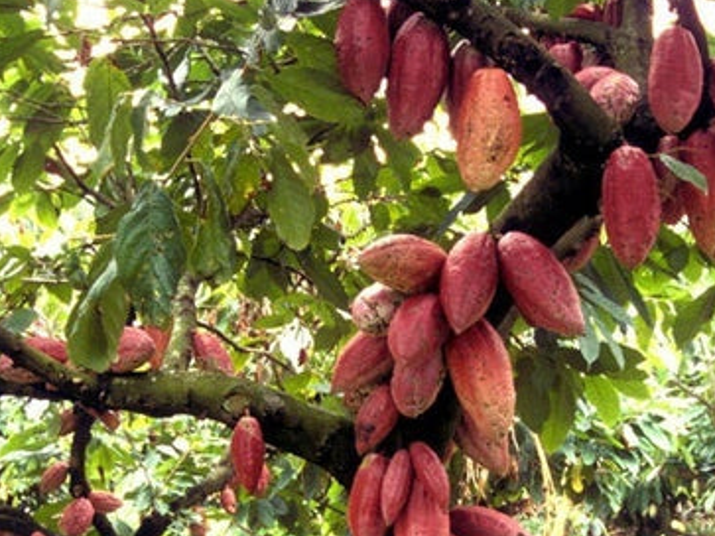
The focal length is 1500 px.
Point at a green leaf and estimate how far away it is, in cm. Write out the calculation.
Pixel: (150, 253)
Edges: (148, 184), (152, 322)
Size in the image = √((152 - 148)² + (322 - 184)²) = 138 px
True size ≈ 18.7 cm
Depth = focal length · true size / size in the image = 1500 · 18.7 / 138 = 203.3 cm
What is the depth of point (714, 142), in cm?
211.6
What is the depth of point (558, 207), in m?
2.166
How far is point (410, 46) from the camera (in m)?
2.086
